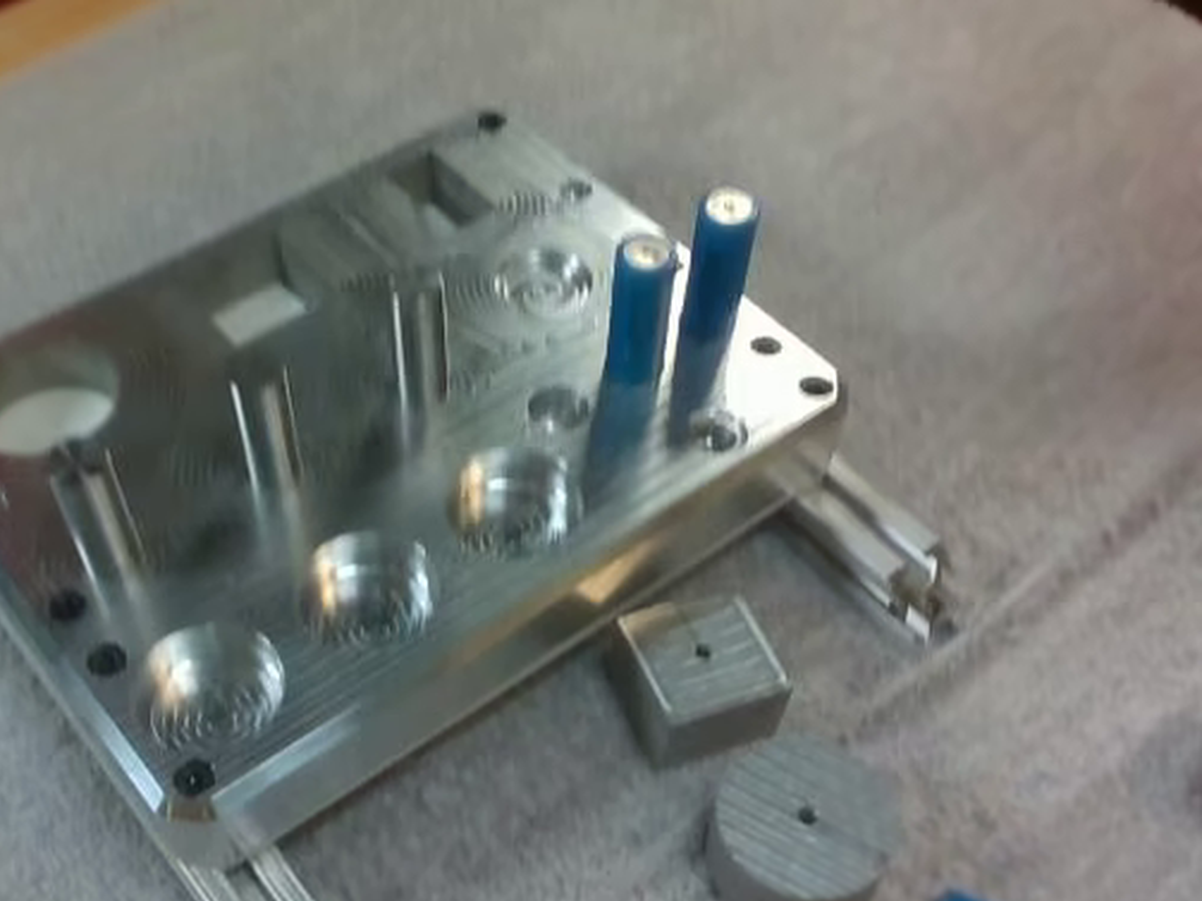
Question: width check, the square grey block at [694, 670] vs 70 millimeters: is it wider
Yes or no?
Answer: No.

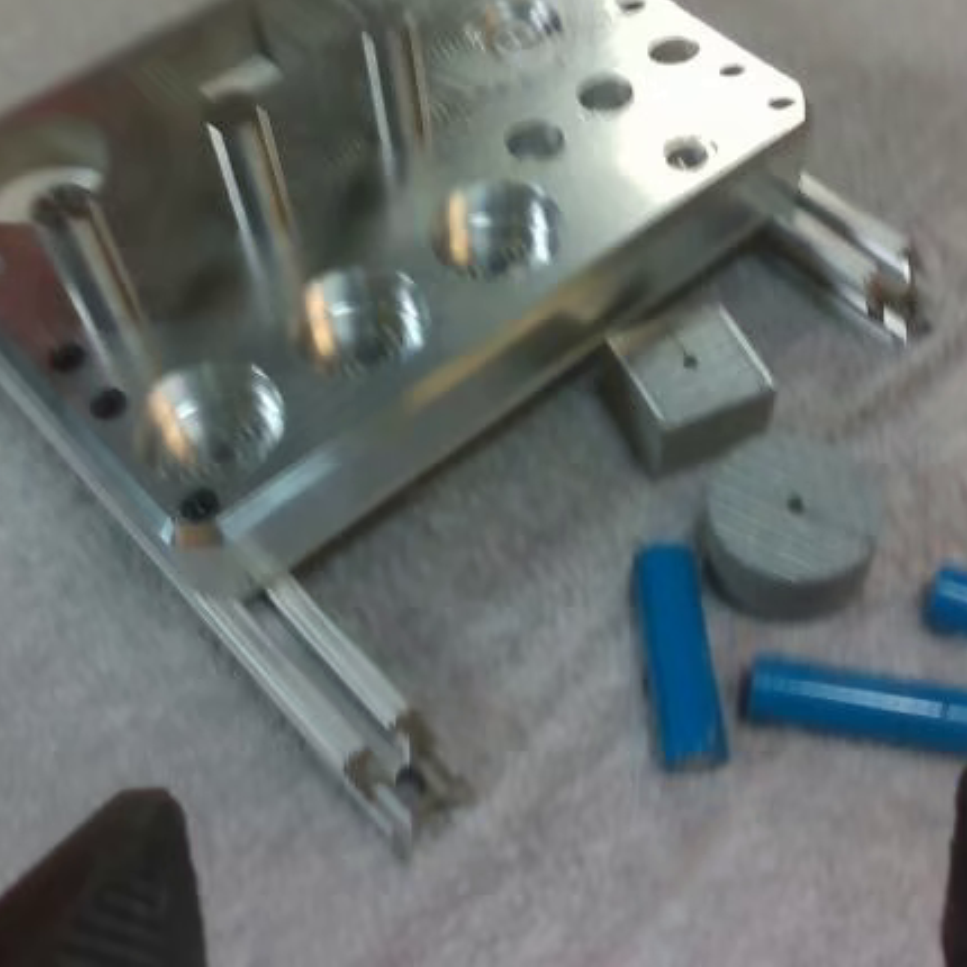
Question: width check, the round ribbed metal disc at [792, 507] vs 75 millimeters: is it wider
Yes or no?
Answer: No.

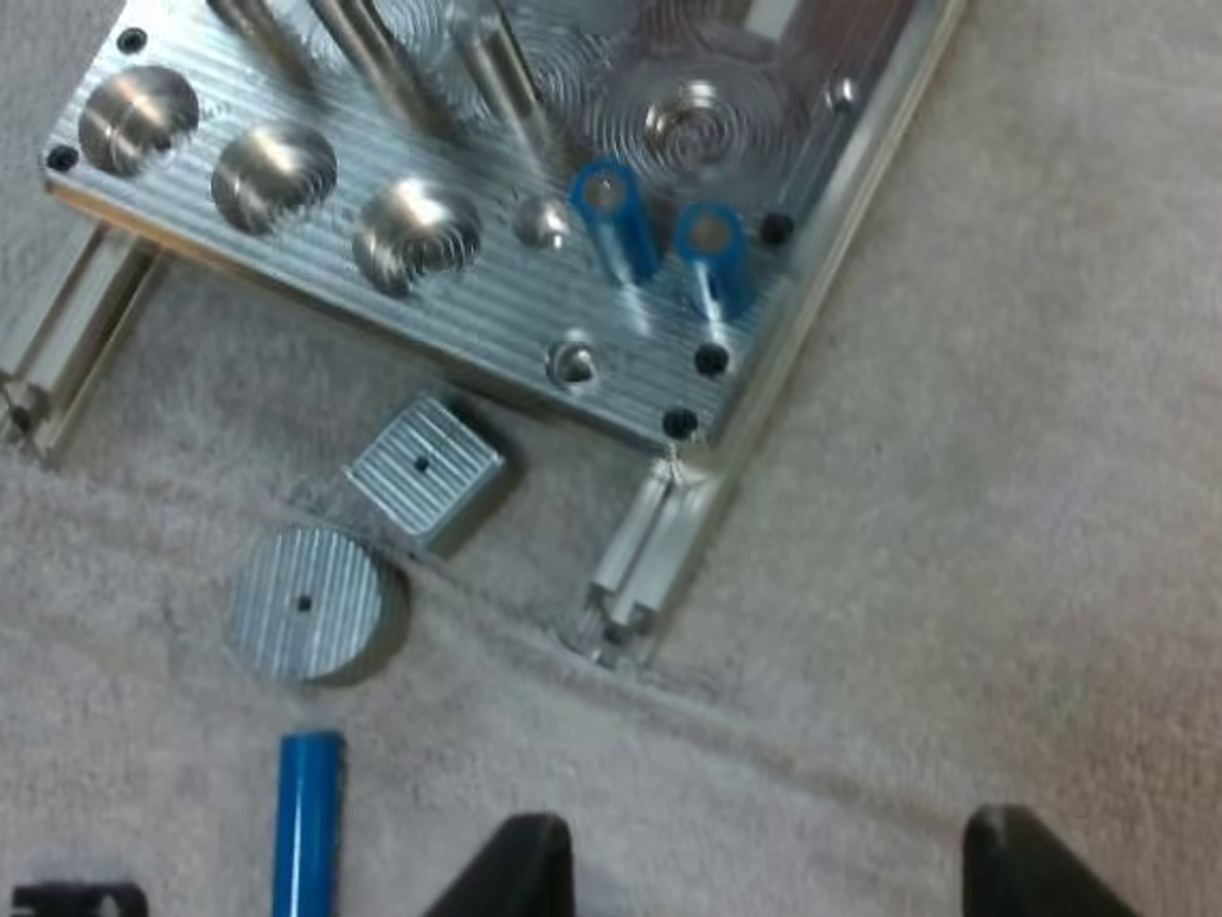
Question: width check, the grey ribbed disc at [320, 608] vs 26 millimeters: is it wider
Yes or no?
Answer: Yes.

